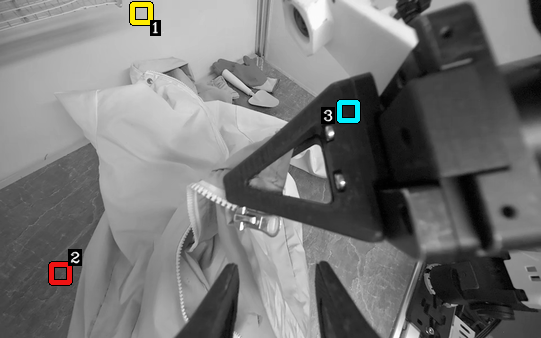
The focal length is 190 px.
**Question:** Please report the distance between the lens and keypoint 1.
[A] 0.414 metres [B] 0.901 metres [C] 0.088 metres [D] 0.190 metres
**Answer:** A

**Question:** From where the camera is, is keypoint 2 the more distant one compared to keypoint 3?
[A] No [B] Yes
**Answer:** B

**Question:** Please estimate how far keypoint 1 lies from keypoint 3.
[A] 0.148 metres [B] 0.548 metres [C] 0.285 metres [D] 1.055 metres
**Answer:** B

